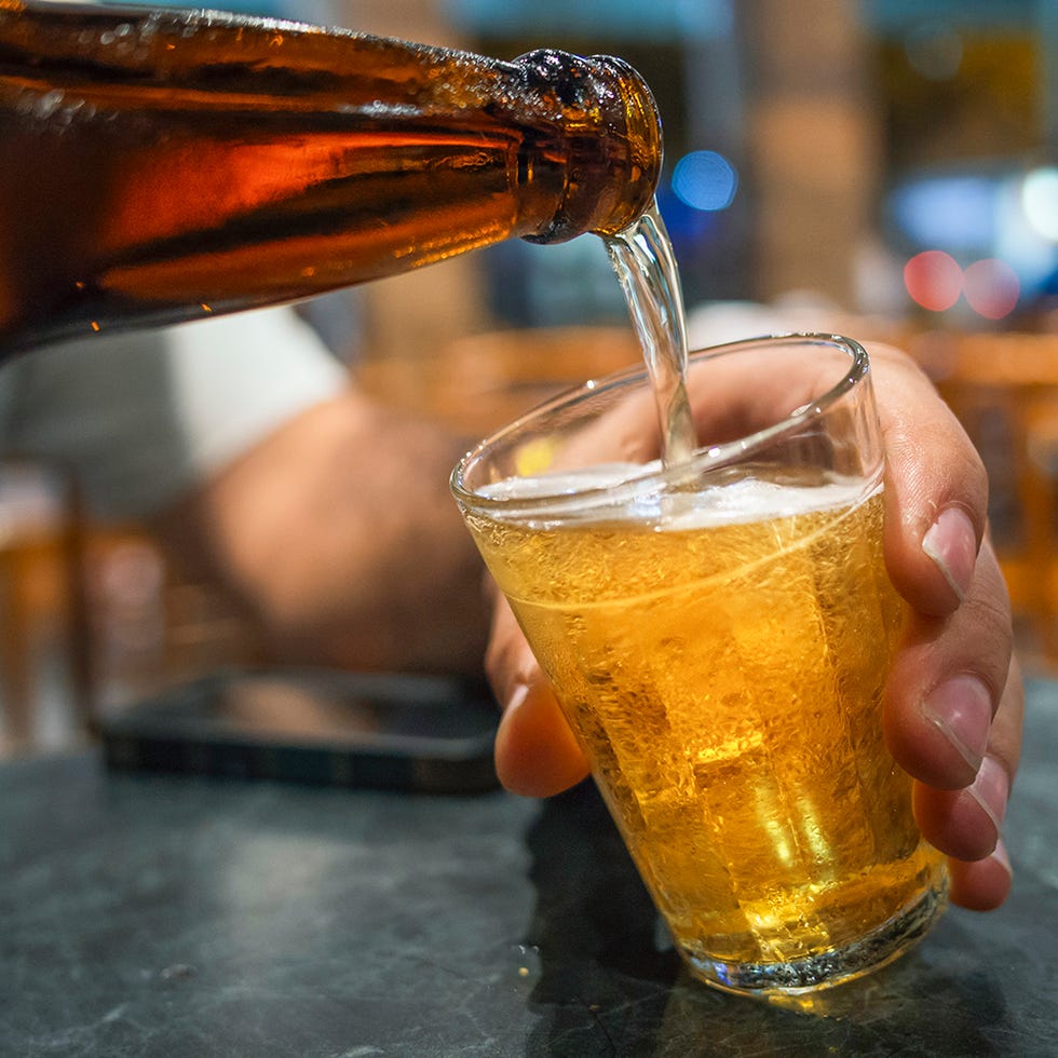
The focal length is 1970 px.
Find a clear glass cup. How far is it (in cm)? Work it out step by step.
Pixel: (727, 648)
Edge pixels: (640, 372), (824, 982)
Apparent size = √((824 - 640)² + (982 - 372)²) = 637 px
True size ≈ 10.7 cm
Distance = focal length × true size / apparent size = 1970 × 10.7 / 637 = 33.1 cm
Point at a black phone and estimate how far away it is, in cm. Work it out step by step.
Pixel: (314, 731)
Edge pixels: (97, 724), (492, 734)
Apparent size = √((492 - 97)² + (734 - 724)²) = 395 px
True size ≈ 9.9 cm
Distance = focal length × true size / apparent size = 1970 × 9.9 / 395 = 49.4 cm
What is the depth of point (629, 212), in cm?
35.0
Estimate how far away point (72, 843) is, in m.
0.449
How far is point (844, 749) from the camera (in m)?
0.332
